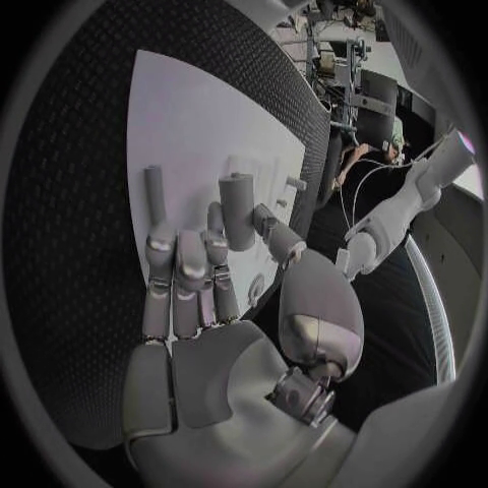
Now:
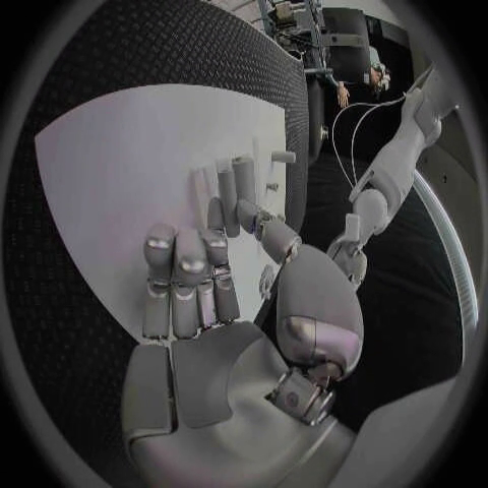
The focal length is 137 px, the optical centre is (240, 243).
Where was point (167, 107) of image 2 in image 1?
[227, 103]
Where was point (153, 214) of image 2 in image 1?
[196, 168]
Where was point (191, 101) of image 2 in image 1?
[243, 108]
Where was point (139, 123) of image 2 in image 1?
[208, 102]
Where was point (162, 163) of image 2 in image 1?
[213, 138]
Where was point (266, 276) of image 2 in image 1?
[257, 284]
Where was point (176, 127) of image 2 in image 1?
[229, 120]
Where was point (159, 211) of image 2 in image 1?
[200, 170]
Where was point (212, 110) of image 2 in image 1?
[254, 122]
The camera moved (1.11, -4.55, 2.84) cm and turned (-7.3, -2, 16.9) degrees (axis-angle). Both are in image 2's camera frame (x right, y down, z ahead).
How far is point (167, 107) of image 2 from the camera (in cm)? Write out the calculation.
Match in image 1: (227, 103)
Lens distortion: too large to triangulate
Depth ≈ 8.5 cm
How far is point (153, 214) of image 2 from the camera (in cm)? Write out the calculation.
Match in image 1: (196, 168)
Lens distortion: too large to triangulate
Depth ≈ 10.0 cm
